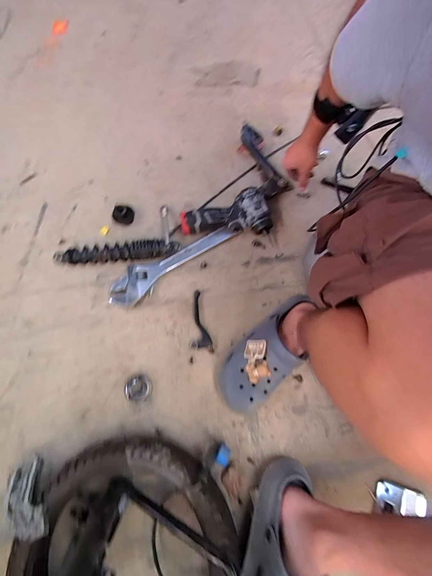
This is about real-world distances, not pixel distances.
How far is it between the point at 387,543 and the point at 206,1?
1.506m

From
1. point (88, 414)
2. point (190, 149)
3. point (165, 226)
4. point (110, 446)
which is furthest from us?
point (190, 149)

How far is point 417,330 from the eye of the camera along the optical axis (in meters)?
0.191

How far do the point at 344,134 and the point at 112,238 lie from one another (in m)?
0.537

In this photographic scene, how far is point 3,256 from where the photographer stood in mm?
662

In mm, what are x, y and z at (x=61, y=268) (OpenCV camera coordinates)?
(-360, -46, 643)

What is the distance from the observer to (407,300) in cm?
21.0

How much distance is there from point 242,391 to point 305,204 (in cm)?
46.5

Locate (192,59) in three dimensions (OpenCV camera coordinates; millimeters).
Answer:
(-72, -713, 861)

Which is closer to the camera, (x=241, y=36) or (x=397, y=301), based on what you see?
(x=397, y=301)

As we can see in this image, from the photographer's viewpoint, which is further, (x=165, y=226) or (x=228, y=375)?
(x=165, y=226)

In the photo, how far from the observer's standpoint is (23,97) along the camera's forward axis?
0.830 meters

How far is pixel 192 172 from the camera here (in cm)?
72.6

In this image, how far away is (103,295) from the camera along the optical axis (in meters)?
0.623

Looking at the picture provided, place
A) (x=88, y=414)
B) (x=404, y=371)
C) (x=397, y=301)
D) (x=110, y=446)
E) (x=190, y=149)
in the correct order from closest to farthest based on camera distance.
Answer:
(x=404, y=371)
(x=397, y=301)
(x=110, y=446)
(x=88, y=414)
(x=190, y=149)

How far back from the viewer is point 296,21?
91.7 centimetres

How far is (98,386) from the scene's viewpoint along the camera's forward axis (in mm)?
568

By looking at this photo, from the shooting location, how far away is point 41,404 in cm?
55.5

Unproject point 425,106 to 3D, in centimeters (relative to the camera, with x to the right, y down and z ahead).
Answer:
(16.5, -14.3, 21.7)

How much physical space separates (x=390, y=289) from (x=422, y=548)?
1.123 ft

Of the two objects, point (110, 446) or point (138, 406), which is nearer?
point (110, 446)

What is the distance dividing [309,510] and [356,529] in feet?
0.229

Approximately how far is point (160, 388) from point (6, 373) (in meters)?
0.326
